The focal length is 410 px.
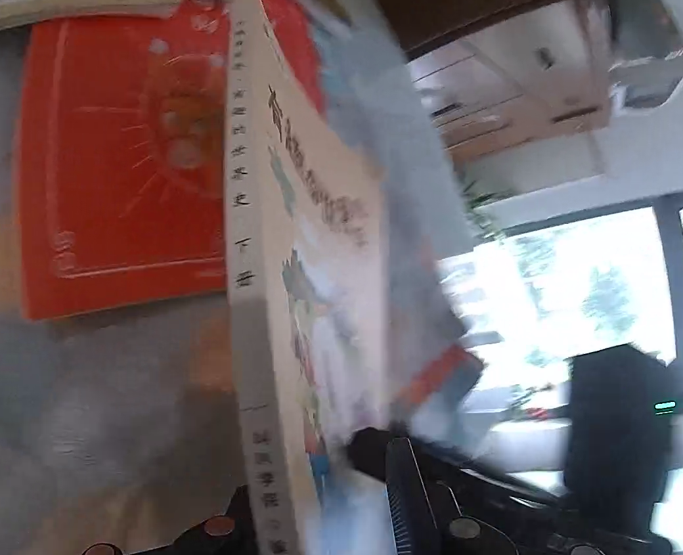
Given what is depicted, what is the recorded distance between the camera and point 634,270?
1401 mm

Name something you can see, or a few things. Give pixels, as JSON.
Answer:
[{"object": "leafy plant", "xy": [481, 223]}]

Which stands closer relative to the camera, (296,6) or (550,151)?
(296,6)

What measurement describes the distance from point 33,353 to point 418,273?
238 millimetres

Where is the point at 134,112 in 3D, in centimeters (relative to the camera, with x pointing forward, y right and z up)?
(13.5, -8.0, 6.8)

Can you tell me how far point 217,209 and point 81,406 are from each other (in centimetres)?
9.3

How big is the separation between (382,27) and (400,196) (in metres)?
0.208

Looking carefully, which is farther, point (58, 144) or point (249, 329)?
point (58, 144)

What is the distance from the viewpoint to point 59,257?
0.346 feet

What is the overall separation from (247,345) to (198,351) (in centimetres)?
7.3

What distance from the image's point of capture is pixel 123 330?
0.123m

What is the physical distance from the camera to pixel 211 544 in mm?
67

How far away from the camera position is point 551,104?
75.2cm

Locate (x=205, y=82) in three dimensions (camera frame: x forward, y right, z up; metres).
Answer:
(0.165, -0.061, 0.093)

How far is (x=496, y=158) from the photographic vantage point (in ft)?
4.946

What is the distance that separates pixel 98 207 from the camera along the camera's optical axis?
12.0 centimetres

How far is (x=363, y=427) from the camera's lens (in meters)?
0.175

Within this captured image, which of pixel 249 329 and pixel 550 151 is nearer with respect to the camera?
pixel 249 329
